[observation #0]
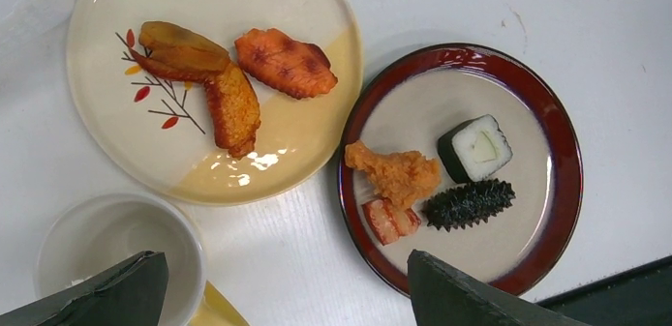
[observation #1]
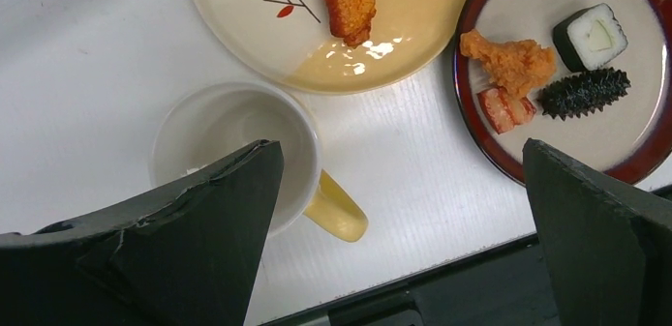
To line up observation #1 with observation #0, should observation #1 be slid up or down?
Down
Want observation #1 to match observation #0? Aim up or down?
Up
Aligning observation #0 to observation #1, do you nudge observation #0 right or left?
Right
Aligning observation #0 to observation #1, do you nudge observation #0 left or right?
Right
